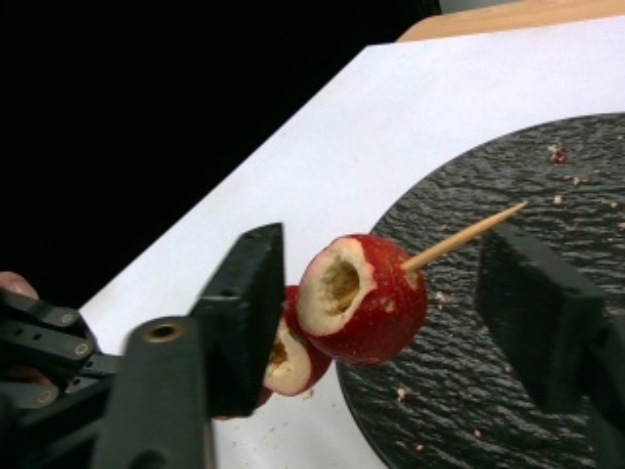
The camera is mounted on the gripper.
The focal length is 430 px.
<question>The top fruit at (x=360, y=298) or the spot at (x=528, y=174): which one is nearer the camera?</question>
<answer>top fruit at (x=360, y=298)</answer>
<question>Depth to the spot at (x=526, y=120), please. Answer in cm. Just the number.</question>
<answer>28.2</answer>
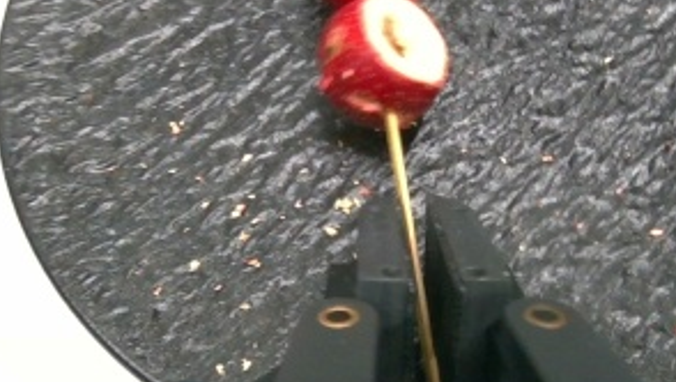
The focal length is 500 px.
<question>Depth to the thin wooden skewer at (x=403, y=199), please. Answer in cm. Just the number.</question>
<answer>10.8</answer>
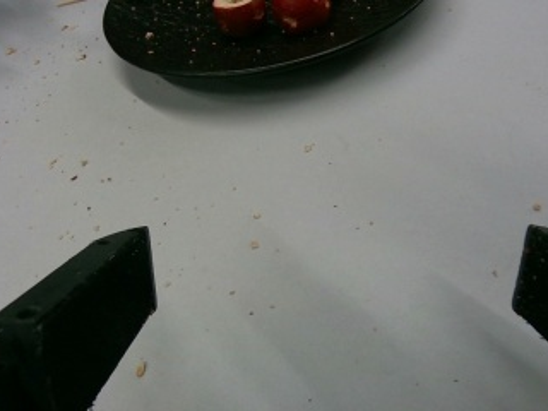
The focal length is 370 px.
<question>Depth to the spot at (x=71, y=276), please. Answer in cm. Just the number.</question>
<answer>6.8</answer>
